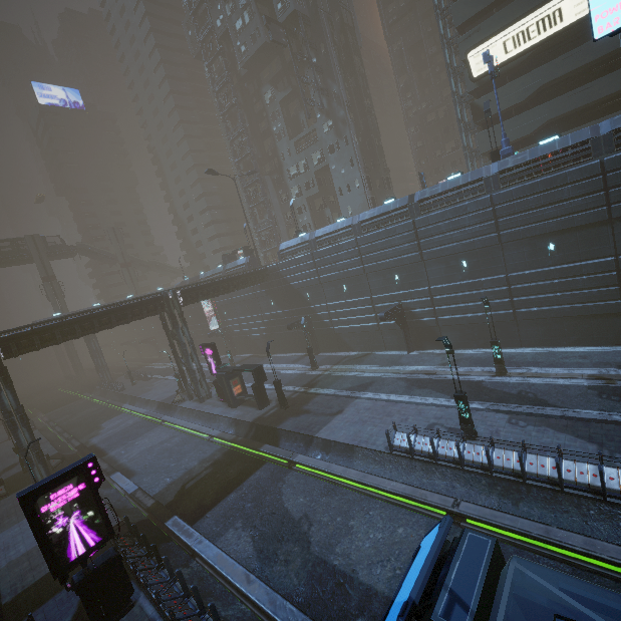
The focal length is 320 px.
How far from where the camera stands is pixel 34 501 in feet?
35.5

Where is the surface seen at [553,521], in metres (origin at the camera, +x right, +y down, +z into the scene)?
(9.01, 7.80, 11.92)

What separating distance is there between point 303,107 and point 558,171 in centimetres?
3977

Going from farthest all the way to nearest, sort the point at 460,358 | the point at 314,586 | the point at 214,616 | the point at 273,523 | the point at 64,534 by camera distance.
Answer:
1. the point at 460,358
2. the point at 273,523
3. the point at 314,586
4. the point at 64,534
5. the point at 214,616

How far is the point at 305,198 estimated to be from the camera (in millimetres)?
51722

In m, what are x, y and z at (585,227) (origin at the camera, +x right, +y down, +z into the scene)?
(17.69, -5.36, 20.57)

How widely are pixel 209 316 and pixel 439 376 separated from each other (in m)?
40.6

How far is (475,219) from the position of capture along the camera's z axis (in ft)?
79.7

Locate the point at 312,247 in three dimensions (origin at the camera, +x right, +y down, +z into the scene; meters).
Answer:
(0.25, -7.07, 35.81)

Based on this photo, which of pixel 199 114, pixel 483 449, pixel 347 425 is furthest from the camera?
pixel 199 114

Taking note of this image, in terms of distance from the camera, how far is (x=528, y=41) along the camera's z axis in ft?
91.0

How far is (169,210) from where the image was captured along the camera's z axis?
79.6 m

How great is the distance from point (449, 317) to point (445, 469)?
15465mm

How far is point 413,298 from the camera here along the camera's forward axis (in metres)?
29.4

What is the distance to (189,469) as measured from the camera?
2345 cm

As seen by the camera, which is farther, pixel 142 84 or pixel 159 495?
pixel 142 84

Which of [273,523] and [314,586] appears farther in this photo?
[273,523]

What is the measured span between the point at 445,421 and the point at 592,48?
105 feet

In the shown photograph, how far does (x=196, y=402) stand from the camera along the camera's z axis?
34.1 metres

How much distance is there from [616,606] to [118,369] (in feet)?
268

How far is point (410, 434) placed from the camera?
1690cm

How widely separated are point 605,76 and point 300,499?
3869 centimetres

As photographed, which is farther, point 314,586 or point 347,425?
point 347,425
